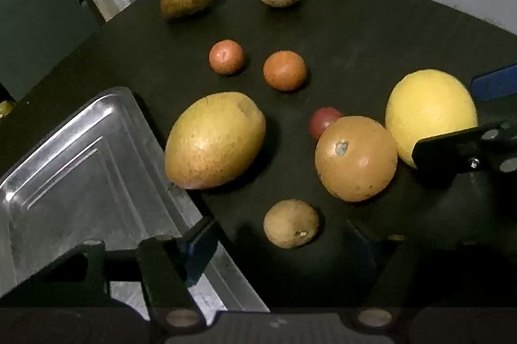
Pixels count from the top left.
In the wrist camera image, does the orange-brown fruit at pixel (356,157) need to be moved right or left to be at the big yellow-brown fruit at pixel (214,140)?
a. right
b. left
b

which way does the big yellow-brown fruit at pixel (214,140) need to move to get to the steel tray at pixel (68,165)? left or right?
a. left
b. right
a

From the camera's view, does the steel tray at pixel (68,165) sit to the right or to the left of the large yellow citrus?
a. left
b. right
a

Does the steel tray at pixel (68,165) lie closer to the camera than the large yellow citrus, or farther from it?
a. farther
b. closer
a

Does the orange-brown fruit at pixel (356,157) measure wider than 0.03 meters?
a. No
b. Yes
b

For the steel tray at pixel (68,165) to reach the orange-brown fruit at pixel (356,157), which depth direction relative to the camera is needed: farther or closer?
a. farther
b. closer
b

